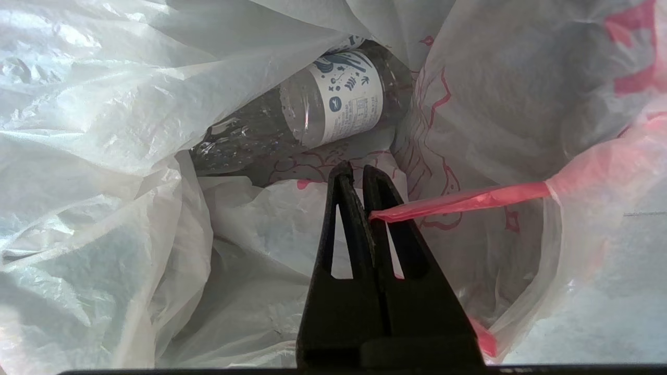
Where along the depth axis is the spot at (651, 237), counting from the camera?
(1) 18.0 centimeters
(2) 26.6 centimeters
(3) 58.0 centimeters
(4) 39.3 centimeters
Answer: (4) 39.3 centimeters
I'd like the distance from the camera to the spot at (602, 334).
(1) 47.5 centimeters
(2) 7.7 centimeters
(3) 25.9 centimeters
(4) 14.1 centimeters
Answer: (1) 47.5 centimeters
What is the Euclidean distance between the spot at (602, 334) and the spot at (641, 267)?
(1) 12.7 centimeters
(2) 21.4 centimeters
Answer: (1) 12.7 centimeters
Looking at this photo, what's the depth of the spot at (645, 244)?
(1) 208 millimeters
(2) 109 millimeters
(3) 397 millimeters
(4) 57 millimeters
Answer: (3) 397 millimeters
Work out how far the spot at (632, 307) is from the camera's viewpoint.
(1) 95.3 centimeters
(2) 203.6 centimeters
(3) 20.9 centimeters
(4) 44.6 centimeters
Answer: (4) 44.6 centimeters
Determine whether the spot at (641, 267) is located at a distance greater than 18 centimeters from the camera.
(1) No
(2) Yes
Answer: (2) Yes
